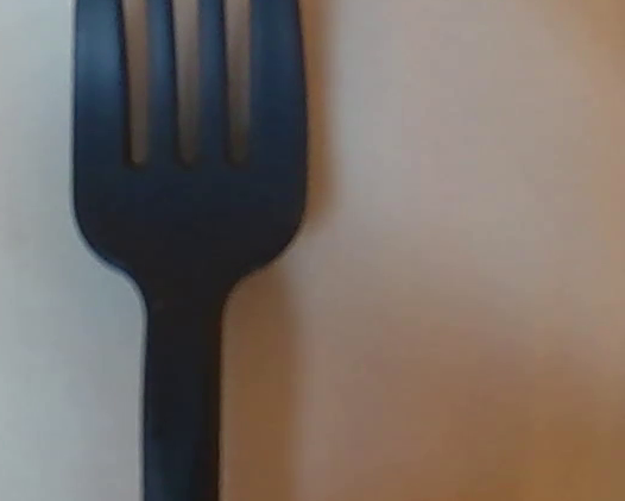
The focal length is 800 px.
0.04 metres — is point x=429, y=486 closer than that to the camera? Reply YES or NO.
NO
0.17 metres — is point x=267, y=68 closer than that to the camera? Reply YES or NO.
YES
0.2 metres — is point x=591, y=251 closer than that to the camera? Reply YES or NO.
YES
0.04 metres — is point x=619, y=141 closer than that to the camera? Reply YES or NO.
NO
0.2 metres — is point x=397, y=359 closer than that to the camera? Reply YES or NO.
YES
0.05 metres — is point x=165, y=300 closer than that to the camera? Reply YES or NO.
NO
